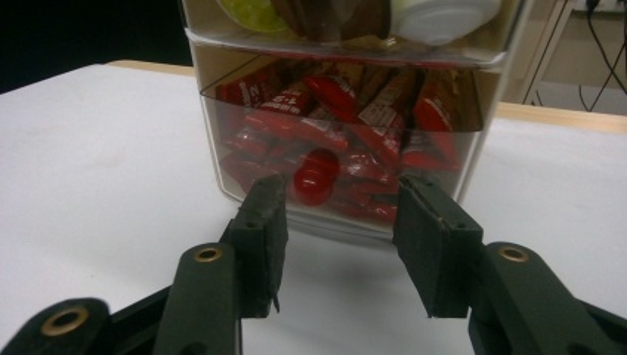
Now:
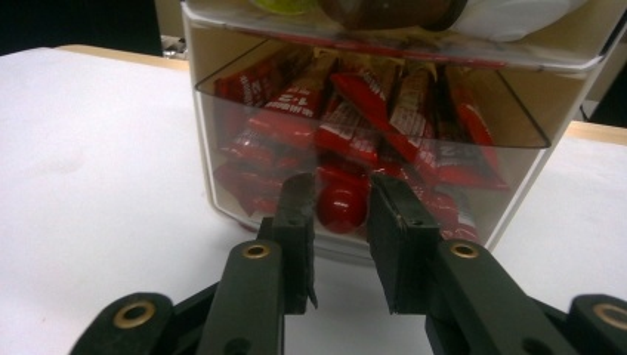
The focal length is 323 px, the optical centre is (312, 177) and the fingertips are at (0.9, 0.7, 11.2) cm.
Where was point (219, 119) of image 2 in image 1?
[221, 117]
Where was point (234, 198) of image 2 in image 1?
[237, 183]
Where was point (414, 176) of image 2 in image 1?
[379, 160]
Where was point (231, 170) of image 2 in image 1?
[234, 160]
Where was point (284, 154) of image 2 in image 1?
[275, 145]
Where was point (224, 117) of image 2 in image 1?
[225, 116]
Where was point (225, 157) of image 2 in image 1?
[228, 149]
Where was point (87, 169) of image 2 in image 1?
[128, 163]
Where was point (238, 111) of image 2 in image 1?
[238, 111]
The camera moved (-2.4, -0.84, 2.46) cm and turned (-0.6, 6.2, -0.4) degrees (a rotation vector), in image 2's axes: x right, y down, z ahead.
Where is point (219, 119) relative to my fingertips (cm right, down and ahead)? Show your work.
Same point in image 1: (221, 117)
Lens distortion: small
With the camera's turn undone = (221, 117) rotated by (0.6, -6.2, 0.4) degrees = (182, 110)
Shift in x = 182 − 219 = -37 px
Pixels from centre = 182 − 312 = -130 px
Depth = (focal length × move right − pixels from centre × move ahead) / shift = (323 × (-2.4) − (-130) × 2.46) / (-37) = (-775.2 − (-319.8)) / (-37) = -455.4 / (-37) = 12.3 cm
Right of the camera = (x − centre x) × depth / focal length = (219 − 312) × 12.3 / 323 = -3.5 cm
Down from the camera = (y − centre y) × depth / focal length = (119 − 177) × 12.3 / 323 = -2.2 cm
Offset = (right, down, depth) − fingertips = (-3.5, -2.2, 12.3) − (0.9, 0.7, 11.2) = (-4.4, -2.9, 1.1) cm
Between the fingers? no
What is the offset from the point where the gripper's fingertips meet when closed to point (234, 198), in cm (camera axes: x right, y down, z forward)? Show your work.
Same point in image 1: (237, 183)
Lens distortion: small
With the camera's turn undone = (237, 183) rotated by (0.6, -6.2, 0.4) degrees = (199, 179)
Shift in x = 199 − 234 = -35 px
Pixels from centre = 199 − 312 = -113 px
Depth = (focal length × move right − pixels from centre × move ahead) / shift = (323 × (-2.4) − (-113) × 2.46) / (-35) = (-775.2 − (-277.98)) / (-35) = -497.22 / (-35) = 14.2 cm
Right of the camera = (x − centre x) × depth / focal length = (234 − 312) × 14.2 / 323 = -3.4 cm
Down from the camera = (y − centre y) × depth / focal length = (198 − 177) × 14.2 / 323 = 0.9 cm
Offset = (right, down, depth) − fingertips = (-3.4, 0.9, 14.2) − (0.9, 0.7, 11.2) = (-4.3, 0.2, 3.0) cm
Between the fingers? no
